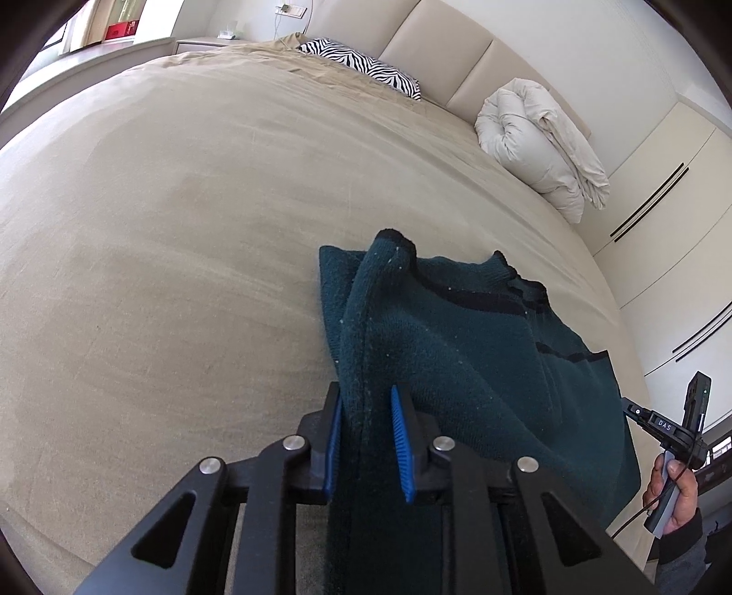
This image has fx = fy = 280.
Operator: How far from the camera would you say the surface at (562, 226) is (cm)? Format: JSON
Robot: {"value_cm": 85.6}
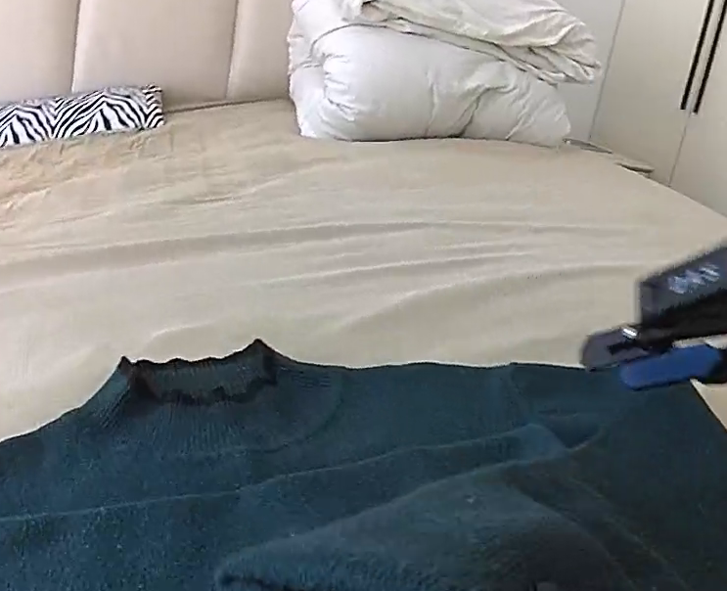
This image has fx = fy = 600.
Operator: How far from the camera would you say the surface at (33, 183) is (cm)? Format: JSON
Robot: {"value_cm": 91.9}
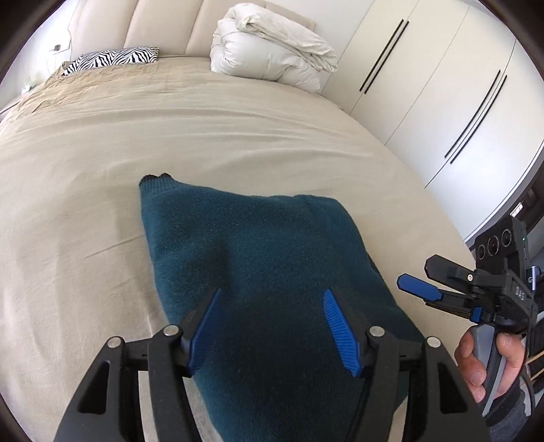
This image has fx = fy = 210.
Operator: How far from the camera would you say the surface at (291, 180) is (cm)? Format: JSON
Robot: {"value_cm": 32.9}
